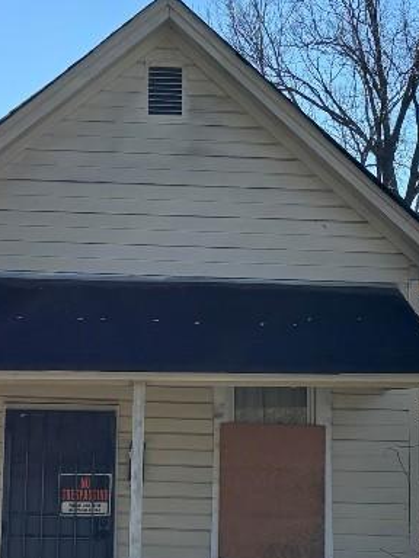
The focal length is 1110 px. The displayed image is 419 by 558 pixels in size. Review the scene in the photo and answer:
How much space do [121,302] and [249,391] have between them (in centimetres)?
160

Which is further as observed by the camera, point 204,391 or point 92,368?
point 204,391

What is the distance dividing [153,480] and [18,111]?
353cm

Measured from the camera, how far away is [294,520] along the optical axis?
33.0 feet

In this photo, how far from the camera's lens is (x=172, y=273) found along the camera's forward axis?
10060 millimetres

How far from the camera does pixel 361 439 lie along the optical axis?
1020 cm

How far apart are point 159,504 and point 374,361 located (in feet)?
8.17

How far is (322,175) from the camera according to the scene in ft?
33.7

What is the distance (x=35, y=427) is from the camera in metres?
10.1

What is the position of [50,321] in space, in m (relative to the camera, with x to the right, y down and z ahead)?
(-1.32, 0.36, 9.17)

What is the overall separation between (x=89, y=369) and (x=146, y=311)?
3.52 feet

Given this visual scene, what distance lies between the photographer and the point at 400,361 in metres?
8.96

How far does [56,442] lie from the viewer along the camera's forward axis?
33.2 ft

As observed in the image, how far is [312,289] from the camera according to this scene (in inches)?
396

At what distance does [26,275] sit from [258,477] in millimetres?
2786

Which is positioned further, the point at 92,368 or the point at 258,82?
the point at 258,82

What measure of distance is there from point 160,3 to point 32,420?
3983 mm

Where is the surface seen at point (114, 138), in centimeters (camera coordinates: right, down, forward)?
(-88, -129, 1024)

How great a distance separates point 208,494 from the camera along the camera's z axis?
1006cm

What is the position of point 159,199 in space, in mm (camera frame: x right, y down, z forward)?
(-460, -725, 10163)
